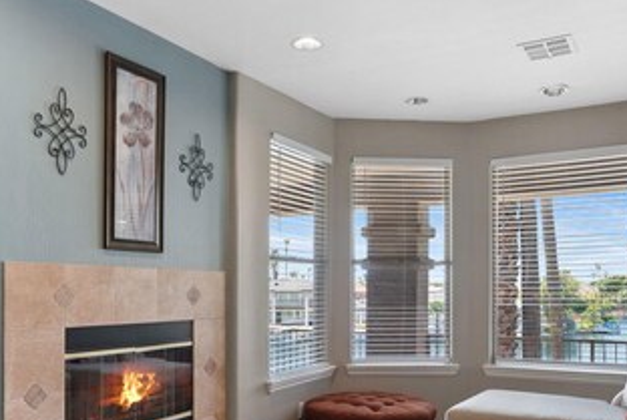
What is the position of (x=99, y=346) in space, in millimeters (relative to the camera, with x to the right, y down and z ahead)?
(-1080, 694, 3124)

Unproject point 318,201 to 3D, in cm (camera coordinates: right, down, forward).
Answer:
(4, -5, 520)

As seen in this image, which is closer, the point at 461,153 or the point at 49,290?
the point at 49,290

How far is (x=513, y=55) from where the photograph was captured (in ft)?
12.9

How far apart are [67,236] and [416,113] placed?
3.09 m

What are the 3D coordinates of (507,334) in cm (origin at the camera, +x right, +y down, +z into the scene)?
(158, 102, 506)

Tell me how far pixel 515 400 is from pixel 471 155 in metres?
2.21

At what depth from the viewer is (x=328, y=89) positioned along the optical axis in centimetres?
464

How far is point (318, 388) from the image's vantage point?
495cm

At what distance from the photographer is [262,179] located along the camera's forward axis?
14.7 feet

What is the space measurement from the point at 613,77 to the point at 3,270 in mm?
3846

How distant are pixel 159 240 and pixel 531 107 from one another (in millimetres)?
3059

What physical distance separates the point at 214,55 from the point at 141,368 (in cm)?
193

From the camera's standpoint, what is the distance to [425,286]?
527 centimetres

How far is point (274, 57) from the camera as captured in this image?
402 cm

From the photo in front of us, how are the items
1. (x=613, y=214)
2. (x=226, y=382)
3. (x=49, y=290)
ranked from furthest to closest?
(x=613, y=214) → (x=226, y=382) → (x=49, y=290)

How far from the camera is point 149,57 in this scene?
143 inches

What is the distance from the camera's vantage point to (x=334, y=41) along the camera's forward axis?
12.4ft

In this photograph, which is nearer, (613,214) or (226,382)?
(226,382)

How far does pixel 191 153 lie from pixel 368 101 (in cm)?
159

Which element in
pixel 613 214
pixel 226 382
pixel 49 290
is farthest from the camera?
pixel 613 214

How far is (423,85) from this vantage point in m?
4.51

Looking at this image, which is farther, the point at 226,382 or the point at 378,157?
the point at 378,157
